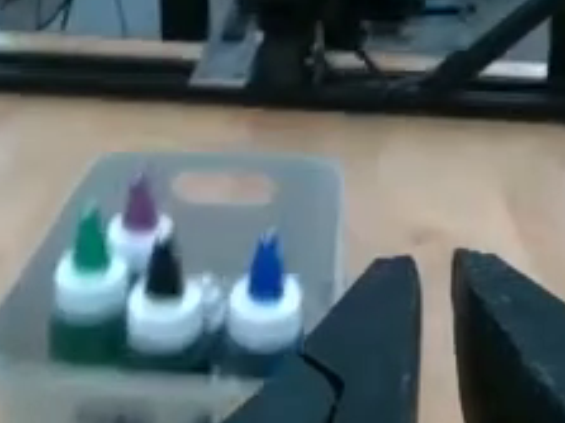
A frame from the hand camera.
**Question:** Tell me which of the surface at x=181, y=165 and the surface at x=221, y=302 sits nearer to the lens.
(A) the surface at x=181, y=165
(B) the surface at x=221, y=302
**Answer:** B

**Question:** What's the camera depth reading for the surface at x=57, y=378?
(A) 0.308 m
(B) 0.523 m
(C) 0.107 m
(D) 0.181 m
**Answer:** A

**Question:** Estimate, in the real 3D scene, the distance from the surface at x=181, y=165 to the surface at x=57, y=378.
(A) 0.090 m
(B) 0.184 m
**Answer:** B

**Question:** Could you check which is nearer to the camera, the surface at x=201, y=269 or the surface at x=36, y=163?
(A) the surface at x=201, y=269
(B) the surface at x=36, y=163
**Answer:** A

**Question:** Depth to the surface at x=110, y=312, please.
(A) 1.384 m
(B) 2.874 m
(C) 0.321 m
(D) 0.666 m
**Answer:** C

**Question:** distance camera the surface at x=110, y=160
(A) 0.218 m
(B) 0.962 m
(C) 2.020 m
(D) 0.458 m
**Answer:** D

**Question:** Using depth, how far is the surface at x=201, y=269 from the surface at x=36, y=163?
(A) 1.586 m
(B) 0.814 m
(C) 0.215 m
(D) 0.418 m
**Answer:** C

